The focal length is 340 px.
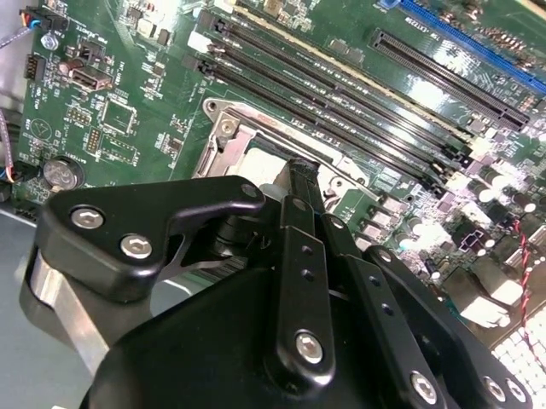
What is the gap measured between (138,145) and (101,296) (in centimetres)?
14.1

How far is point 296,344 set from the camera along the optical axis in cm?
6.4

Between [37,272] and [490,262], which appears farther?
[490,262]

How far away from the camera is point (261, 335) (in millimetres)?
71

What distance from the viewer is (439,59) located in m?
0.165

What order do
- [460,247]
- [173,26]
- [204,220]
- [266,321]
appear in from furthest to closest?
[460,247], [173,26], [204,220], [266,321]

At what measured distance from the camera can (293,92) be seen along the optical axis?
0.568 ft

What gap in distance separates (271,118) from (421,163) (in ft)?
0.283

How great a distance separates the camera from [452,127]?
0.163 metres

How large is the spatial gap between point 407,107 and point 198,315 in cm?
15.5

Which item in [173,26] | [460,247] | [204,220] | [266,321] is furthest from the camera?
[460,247]

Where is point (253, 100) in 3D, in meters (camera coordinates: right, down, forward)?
(-0.010, -0.054, 0.179)

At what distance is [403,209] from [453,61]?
84 mm

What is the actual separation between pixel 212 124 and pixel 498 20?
0.439 ft

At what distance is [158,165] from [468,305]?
203 mm

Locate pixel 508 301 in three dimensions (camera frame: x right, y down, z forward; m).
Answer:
(0.139, 0.058, 0.196)

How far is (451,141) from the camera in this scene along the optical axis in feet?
0.592

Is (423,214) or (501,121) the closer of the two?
(501,121)

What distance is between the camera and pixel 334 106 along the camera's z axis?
175mm

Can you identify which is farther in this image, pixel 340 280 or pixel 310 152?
pixel 310 152

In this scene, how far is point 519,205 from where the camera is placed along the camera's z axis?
19.1 cm

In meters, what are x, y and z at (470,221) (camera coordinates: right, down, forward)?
(0.120, 0.012, 0.203)

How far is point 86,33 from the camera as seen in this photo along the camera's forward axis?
0.556 ft
